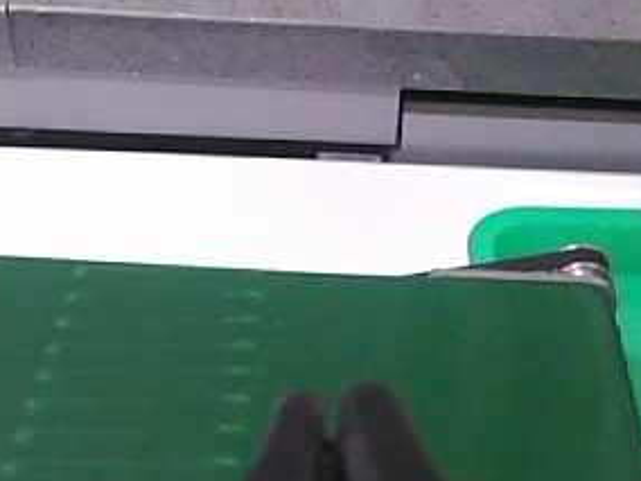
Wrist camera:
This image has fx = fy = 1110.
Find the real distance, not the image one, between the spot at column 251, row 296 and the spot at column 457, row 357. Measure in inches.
3.5 inches
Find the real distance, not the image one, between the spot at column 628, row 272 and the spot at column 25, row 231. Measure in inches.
12.7 inches
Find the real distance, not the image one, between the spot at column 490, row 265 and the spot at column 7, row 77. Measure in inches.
12.2 inches
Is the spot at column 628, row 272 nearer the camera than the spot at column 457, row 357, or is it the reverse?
the spot at column 457, row 357
